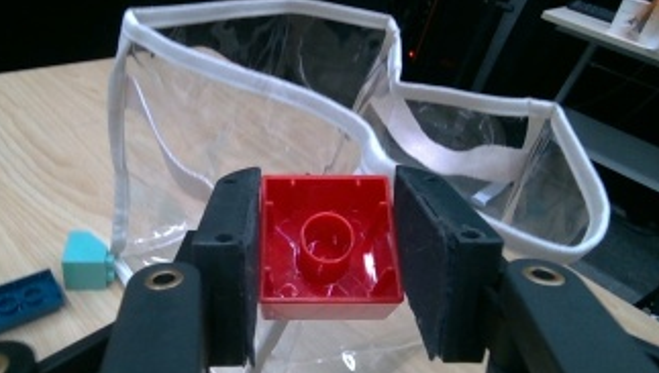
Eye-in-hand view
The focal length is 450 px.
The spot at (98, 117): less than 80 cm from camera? Yep
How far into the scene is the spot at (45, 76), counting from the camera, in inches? About 21 in
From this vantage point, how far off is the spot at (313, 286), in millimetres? About 104 mm
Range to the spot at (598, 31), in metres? About 1.33 m
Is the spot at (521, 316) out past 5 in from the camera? Nope
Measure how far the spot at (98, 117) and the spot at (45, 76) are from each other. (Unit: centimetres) About 12 cm
